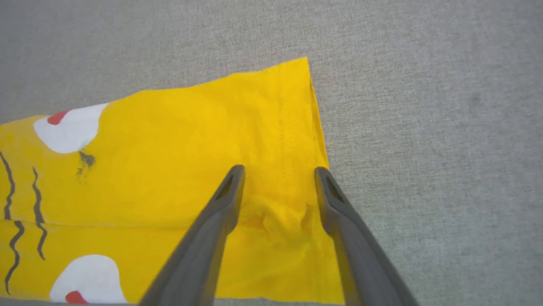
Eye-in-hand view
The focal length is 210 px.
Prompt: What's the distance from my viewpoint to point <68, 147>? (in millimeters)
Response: 153 millimeters.

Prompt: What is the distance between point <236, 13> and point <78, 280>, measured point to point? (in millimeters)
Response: Looks like 227 millimeters.

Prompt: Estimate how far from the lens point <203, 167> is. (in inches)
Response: Around 5.2 inches.

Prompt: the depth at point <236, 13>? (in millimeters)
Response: Point <236, 13> sits about 150 millimeters away.

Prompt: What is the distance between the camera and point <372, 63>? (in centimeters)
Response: Estimated at 12.6 centimeters.

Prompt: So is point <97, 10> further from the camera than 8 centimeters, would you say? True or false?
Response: true

